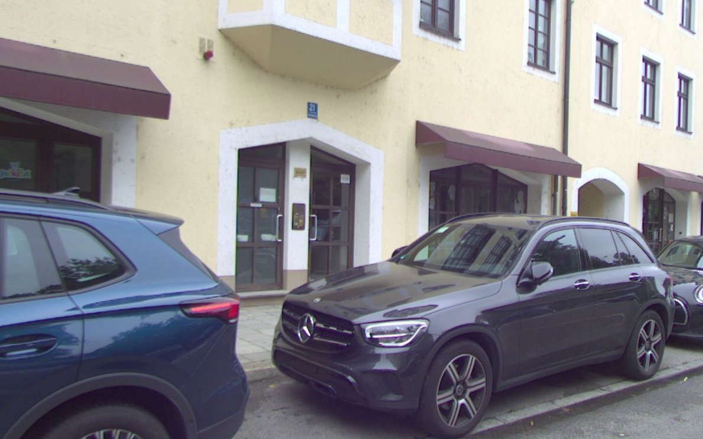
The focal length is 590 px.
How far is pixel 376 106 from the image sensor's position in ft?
35.0

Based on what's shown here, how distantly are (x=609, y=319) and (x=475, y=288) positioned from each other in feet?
6.20

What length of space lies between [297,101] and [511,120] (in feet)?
19.3

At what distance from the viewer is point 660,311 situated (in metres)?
6.00

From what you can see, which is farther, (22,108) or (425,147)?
(425,147)

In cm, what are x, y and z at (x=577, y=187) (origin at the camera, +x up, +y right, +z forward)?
(81, 592, 1510)

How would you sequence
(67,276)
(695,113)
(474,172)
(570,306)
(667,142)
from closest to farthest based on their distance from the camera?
1. (67,276)
2. (570,306)
3. (474,172)
4. (667,142)
5. (695,113)

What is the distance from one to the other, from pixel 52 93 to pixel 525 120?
10.2 metres

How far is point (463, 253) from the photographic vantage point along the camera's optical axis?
654cm

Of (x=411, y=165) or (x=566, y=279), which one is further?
(x=411, y=165)

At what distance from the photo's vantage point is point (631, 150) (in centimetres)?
1702

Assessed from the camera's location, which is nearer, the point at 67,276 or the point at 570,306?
the point at 67,276

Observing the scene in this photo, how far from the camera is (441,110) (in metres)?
11.8

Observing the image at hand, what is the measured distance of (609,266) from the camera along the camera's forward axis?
223 inches

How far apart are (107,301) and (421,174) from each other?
30.1ft

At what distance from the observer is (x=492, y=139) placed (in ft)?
40.3

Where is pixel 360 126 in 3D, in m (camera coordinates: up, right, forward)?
(1.58, 0.17, 10.42)

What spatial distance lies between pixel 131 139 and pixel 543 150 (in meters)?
9.04

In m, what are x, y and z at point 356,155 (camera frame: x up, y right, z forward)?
(1.10, 0.10, 10.50)

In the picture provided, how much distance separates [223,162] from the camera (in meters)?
8.80

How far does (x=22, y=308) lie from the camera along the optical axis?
258 centimetres

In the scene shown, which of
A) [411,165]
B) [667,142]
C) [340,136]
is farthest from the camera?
[667,142]

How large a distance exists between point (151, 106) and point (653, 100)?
16678mm
